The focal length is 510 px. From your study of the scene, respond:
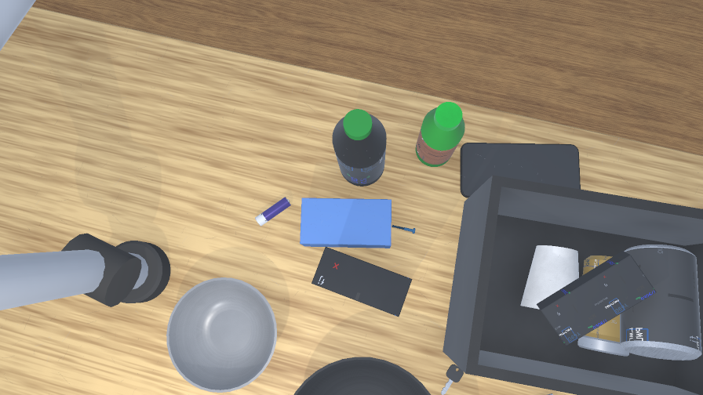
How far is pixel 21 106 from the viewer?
0.749 meters

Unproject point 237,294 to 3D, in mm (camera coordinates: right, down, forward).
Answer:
(-151, 128, 675)

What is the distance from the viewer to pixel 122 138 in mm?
733

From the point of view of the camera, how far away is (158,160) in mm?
725

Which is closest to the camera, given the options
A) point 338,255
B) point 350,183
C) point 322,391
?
point 338,255

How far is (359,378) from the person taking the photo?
64.8cm

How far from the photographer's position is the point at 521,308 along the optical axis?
2.183 feet

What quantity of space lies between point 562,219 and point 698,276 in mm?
179

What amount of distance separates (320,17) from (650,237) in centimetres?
105.9

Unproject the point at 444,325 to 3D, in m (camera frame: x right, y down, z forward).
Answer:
(0.122, 0.168, 0.669)

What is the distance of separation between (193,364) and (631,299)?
1.693 ft

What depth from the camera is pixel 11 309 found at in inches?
27.50

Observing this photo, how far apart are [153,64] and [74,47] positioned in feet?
0.409

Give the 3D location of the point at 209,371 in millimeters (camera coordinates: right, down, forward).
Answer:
(-182, 224, 655)

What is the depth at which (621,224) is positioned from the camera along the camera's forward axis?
0.607m

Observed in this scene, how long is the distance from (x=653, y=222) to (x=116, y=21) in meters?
1.441

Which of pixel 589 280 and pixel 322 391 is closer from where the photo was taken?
pixel 589 280

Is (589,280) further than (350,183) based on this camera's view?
No

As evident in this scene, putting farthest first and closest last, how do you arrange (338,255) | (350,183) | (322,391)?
(350,183), (322,391), (338,255)

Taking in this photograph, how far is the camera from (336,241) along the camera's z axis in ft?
2.115

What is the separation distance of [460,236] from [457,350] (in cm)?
16.4

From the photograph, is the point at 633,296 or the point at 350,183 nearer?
the point at 633,296

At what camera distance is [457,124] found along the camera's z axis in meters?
0.564
